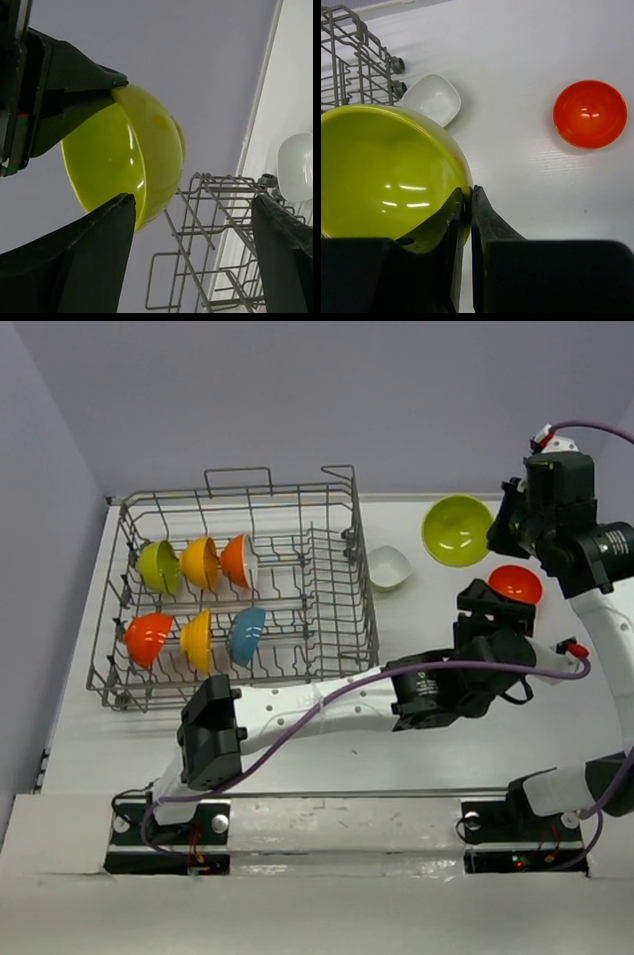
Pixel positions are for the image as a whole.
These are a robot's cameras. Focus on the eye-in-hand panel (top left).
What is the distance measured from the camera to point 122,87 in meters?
0.21

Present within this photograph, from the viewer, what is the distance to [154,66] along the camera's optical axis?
0.64m

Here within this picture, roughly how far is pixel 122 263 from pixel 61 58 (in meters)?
0.09

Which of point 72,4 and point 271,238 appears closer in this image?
point 271,238

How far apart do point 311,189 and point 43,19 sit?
1.660ft

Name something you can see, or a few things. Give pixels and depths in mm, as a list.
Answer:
- white bowl [303, 165]: 504 mm

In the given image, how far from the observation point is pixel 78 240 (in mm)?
90

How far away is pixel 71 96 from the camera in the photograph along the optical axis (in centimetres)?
17.7

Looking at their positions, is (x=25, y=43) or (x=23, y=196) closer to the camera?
(x=25, y=43)

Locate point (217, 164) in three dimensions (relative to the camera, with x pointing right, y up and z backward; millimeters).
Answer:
(139, -18, -749)

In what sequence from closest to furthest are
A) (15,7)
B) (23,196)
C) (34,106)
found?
(15,7), (34,106), (23,196)

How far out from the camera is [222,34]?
63.8 cm

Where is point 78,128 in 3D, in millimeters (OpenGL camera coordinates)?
(-59, 21, -269)

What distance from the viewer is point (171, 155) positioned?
0.21 metres

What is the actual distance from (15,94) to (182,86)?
550 millimetres

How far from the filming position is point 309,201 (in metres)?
0.50

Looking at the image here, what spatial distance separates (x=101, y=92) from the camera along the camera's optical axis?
0.20 metres

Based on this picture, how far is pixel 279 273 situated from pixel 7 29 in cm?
12.3
